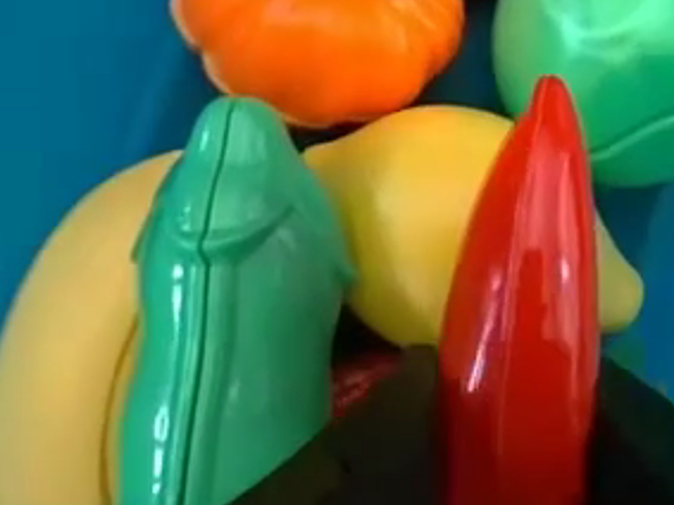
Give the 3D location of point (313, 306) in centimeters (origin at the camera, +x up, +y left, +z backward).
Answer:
(-0.7, 0.3, -10.9)

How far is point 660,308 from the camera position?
5.94 inches

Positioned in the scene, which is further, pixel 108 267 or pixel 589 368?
pixel 108 267

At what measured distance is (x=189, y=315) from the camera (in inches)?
4.10

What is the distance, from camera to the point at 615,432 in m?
0.074

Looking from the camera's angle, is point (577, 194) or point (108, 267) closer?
point (577, 194)

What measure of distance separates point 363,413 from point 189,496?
0.033 m

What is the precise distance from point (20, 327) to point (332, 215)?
0.168 feet

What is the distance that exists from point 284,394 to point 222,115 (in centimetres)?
3.9

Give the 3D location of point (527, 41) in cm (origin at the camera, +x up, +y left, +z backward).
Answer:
(3.4, -3.1, -12.2)

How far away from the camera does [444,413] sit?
8.5 centimetres

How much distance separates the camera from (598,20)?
11.5cm

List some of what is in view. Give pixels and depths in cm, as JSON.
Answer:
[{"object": "red pepper", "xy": [520, 332], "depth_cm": 7.9}, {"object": "yellow lemon", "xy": [398, 215], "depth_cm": 11.9}, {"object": "banana", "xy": [48, 379], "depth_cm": 11.8}, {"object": "green ball", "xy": [634, 34], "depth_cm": 11.3}]

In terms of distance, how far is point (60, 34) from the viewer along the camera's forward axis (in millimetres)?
160

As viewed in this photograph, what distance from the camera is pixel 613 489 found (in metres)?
0.072

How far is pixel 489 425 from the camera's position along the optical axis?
0.081 meters

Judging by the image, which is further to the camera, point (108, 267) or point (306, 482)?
point (108, 267)

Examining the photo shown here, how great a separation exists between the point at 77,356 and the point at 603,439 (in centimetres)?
7.6
